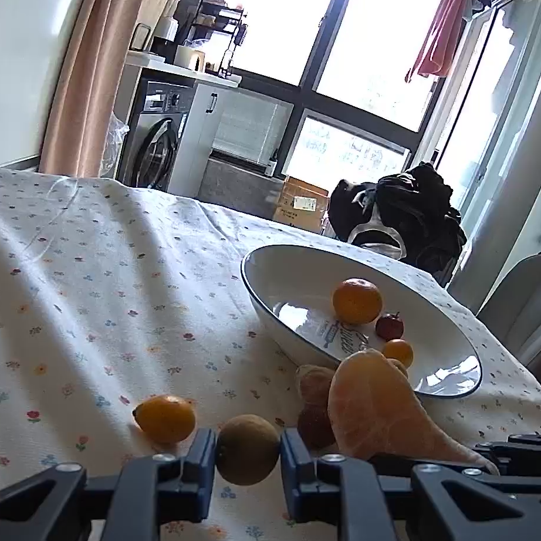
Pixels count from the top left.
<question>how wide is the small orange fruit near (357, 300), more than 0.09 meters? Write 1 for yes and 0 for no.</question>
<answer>0</answer>
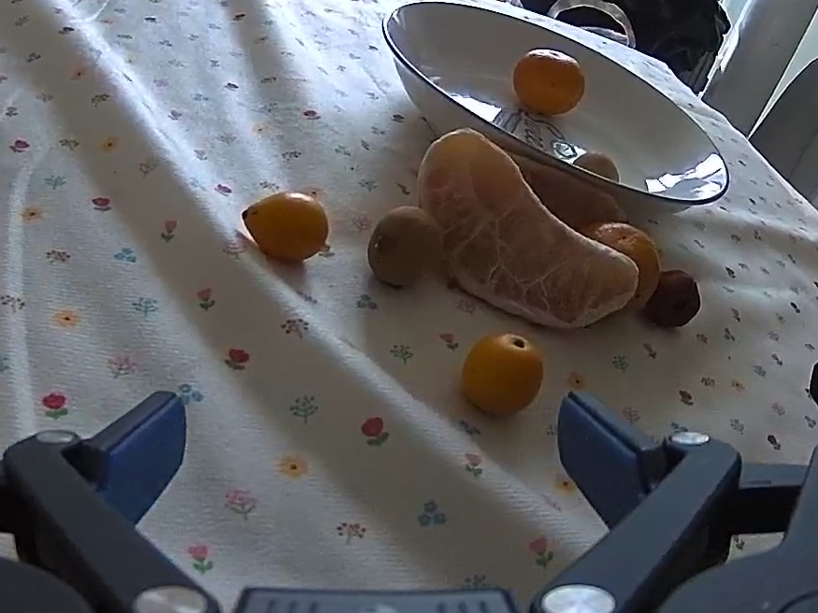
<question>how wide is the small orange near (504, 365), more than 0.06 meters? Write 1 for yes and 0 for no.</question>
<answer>0</answer>
